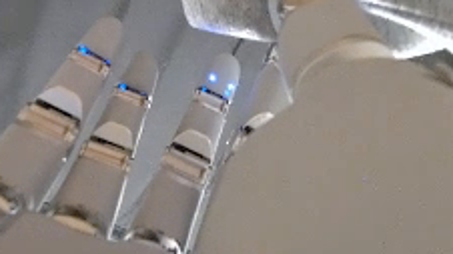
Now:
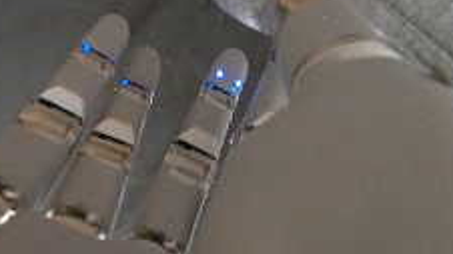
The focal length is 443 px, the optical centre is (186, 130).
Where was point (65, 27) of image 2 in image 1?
out of view
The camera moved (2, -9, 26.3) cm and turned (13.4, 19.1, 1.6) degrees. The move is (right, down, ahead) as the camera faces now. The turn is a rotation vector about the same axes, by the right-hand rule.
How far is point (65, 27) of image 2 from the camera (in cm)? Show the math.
Match in image 1: out of view, so can't triangulate
Depth by eye ≈ 33.6 cm
